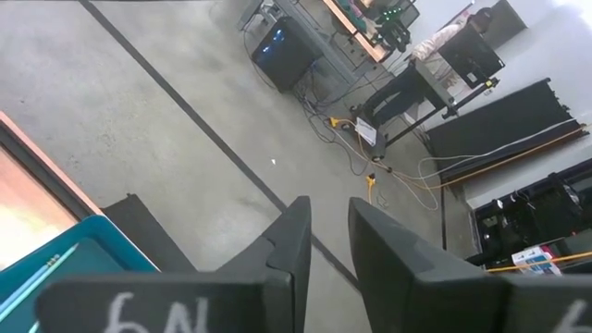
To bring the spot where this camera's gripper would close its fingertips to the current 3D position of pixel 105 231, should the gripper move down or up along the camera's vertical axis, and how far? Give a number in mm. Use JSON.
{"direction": "down", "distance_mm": 86}

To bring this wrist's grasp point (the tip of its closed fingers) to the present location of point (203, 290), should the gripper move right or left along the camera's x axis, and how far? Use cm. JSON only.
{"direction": "left", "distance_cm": 2.1}

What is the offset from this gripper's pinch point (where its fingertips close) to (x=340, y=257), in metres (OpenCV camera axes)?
(0.324, 0.661, 2.095)

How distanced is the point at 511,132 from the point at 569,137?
2.172 ft

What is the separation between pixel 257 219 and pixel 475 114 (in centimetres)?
369.8

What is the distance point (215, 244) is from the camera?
1.603m

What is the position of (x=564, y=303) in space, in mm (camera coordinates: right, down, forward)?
(32, 16, 35)

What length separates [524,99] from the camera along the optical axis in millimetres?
3784

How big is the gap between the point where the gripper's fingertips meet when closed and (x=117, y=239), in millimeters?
473

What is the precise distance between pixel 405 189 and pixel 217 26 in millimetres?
2693

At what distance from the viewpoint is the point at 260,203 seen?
1.969 meters

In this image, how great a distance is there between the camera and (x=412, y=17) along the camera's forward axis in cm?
335.5

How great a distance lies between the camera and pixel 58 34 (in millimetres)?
1640

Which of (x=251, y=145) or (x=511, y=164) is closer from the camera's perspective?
(x=251, y=145)

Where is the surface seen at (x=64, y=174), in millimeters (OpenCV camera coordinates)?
(-391, 16, 505)

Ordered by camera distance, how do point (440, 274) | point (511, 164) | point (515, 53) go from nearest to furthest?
point (440, 274) → point (515, 53) → point (511, 164)

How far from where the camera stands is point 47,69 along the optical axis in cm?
149.3

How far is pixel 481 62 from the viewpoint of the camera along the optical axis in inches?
106.41

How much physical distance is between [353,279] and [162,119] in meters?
1.677

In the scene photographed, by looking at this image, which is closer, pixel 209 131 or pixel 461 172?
pixel 209 131

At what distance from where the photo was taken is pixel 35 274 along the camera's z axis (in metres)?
0.416

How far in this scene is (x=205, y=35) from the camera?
8.425 feet

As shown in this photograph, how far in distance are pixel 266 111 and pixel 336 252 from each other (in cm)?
127.8

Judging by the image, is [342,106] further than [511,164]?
No

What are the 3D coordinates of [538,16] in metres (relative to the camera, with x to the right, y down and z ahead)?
(3.087, -1.881, 3.781)

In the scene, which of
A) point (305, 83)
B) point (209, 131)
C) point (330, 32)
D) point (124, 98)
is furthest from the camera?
point (305, 83)

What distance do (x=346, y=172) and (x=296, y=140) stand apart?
0.619 m
